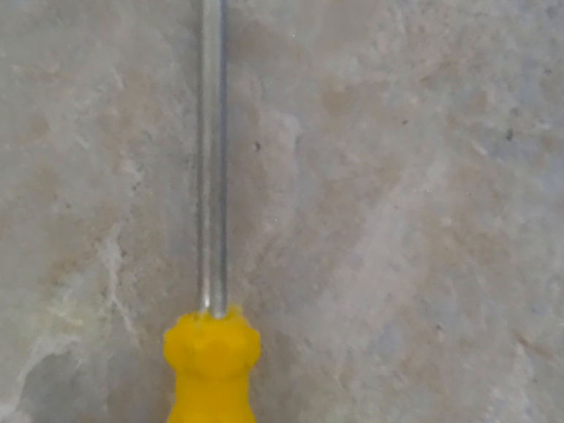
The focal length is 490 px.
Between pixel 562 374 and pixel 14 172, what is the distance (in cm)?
11.8

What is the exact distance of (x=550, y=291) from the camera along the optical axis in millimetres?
112

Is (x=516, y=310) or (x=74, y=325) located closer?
(x=74, y=325)

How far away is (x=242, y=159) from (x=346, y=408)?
0.052 meters

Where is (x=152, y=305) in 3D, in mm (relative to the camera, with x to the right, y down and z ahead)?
(-26, 17, 93)

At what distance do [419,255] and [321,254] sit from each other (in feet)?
0.067

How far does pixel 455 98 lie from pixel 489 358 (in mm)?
50

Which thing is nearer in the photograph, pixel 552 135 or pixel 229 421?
pixel 229 421

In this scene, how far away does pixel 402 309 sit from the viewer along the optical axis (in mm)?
105

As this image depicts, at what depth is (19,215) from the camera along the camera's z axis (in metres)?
0.087

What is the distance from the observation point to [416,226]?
0.342 ft

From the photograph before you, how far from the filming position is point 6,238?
0.283 feet

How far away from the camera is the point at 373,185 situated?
102 mm

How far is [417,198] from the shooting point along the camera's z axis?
104 mm

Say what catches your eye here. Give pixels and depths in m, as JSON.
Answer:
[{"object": "screwdriver", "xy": [210, 389], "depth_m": 0.084}, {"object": "thin silver shaft", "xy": [213, 25], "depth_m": 0.092}]

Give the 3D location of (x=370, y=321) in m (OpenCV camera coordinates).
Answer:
(0.017, 0.021, 0.103)

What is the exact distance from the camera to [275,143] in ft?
0.317
